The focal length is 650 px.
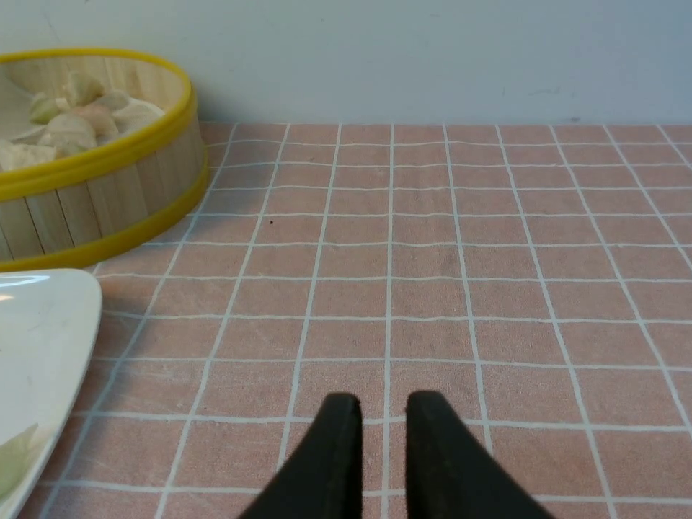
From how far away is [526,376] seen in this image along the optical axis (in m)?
0.345

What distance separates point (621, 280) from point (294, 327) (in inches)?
8.28

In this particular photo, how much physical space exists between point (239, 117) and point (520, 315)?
363 mm

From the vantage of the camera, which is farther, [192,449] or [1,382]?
[1,382]

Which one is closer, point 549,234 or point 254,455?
point 254,455

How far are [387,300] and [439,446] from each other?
0.308 meters

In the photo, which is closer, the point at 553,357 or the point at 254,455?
the point at 254,455

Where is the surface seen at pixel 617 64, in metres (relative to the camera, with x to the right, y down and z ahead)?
(0.242, -0.174, 0.582)

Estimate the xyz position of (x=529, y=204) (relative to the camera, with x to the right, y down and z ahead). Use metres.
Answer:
(0.140, -0.042, 0.495)

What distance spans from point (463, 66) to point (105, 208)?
33.7 centimetres

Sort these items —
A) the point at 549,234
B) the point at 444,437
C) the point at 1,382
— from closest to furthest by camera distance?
the point at 444,437
the point at 1,382
the point at 549,234

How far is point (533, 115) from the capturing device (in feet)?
2.016

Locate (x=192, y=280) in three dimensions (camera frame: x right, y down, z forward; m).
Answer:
(-0.099, 0.013, 0.425)

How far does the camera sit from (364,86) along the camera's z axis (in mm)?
608

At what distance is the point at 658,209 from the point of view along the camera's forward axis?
19.12 inches

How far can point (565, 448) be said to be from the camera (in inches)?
12.05

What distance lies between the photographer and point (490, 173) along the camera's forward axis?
1.760 feet

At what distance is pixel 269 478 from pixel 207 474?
0.029m

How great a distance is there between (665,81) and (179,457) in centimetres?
52.6

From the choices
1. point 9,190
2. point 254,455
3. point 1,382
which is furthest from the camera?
point 9,190

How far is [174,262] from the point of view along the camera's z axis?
0.444m

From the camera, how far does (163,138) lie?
459mm

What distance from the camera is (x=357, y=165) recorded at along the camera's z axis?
1.813ft
